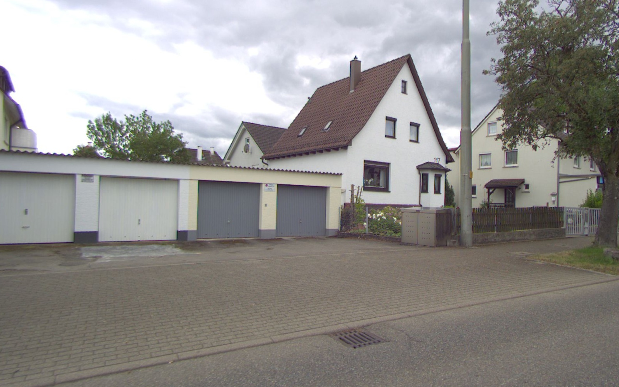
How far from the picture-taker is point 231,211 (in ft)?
49.1

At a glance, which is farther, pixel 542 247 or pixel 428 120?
pixel 428 120

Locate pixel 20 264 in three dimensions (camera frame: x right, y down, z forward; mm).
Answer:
(-5832, 1381, 8062)

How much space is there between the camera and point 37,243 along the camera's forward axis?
11.5 metres

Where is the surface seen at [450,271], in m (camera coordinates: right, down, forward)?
(2.90, 1.55, 7.73)

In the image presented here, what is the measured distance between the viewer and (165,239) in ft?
44.6

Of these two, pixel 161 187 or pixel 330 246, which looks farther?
pixel 161 187

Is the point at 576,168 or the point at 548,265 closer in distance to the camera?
the point at 548,265

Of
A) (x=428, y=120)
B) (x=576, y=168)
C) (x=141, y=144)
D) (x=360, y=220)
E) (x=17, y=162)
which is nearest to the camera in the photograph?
(x=17, y=162)

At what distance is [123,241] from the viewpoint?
1267 cm

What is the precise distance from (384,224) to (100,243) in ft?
32.6

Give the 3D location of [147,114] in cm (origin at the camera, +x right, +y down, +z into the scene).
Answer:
(-1958, -917, 4751)

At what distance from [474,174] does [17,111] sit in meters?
33.3

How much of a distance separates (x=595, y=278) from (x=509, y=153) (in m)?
26.3

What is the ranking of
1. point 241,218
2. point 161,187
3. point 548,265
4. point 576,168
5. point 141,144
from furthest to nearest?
1. point 141,144
2. point 576,168
3. point 241,218
4. point 161,187
5. point 548,265

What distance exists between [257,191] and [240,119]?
26860mm

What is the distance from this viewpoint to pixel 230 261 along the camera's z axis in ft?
27.3

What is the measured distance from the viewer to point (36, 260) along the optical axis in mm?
8643

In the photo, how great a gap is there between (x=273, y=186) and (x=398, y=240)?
5.53 meters

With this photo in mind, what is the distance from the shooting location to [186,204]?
14.0 meters

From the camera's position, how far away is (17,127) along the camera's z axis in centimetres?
2396

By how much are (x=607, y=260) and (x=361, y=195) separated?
12.9 metres

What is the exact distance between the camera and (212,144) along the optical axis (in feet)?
214
